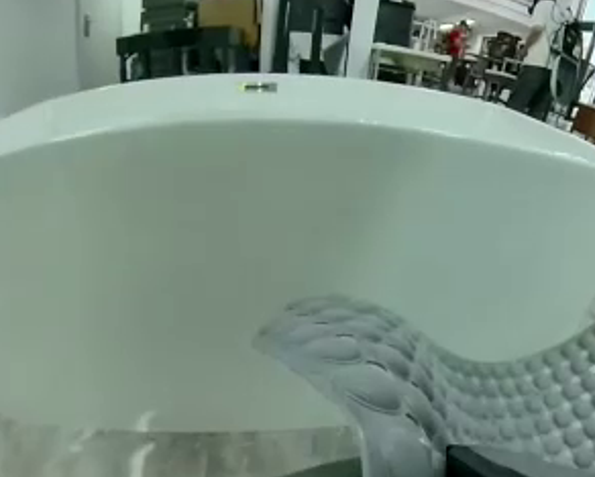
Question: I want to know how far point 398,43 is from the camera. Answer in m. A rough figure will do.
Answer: The z-distance from the camera to point 398,43 is 2.88 meters.

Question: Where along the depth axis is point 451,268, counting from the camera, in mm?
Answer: Measured from the camera, point 451,268 is 349 millimeters away.

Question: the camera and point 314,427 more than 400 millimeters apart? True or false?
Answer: true

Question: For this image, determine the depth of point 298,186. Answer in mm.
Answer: Relative to the camera, point 298,186 sits at a depth of 306 millimeters.

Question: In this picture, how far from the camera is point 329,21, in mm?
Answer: Measured from the camera, point 329,21 is 2787 millimeters away.

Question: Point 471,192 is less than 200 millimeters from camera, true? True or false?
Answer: false

